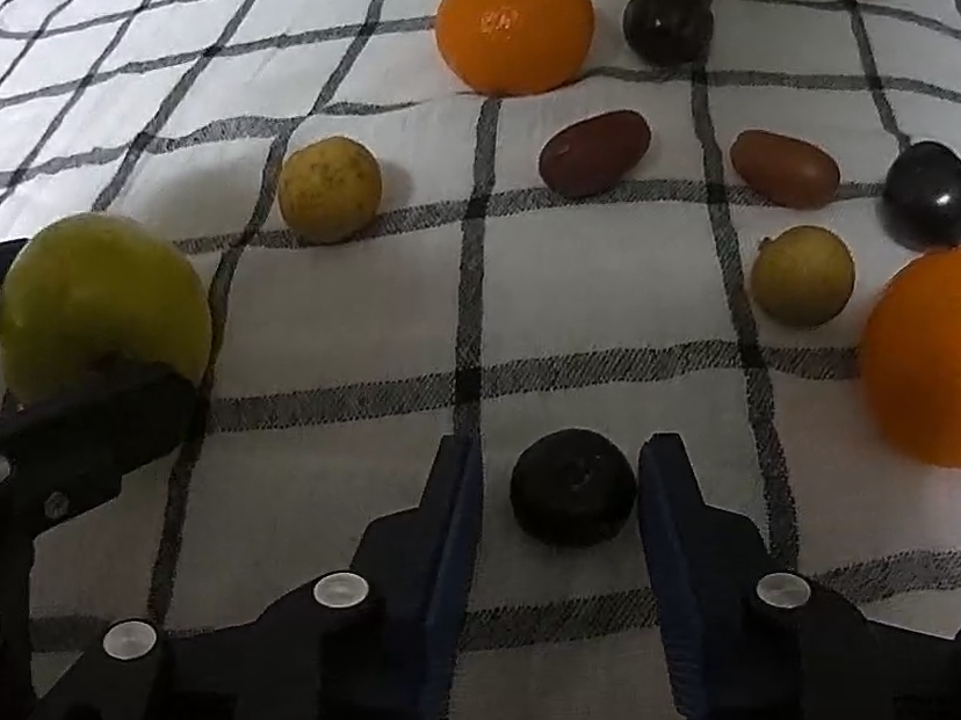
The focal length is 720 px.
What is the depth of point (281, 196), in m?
0.167
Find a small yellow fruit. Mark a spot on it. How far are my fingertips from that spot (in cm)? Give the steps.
Where the fingertips would meet: pixel (566, 459), depth ≈ 12.9 cm
Small yellow fruit: pixel (326, 183), depth ≈ 16.2 cm
Ahead = object depth - fingertip depth = 16.2 - 12.9 = 3.3 cm
Right of the fingertips ≈ -5.6 cm
Down from the fingertips ≈ -5.5 cm
Total distance = sqrt(ahead^2 + right^2 + down^2) = sqrt(3.3^2 + (-5.6)^2 + (-5.5)^2) = 8.5 cm
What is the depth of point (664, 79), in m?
0.216
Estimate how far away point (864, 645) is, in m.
0.065
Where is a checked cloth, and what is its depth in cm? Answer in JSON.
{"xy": [139, 48], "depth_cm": 24.4}
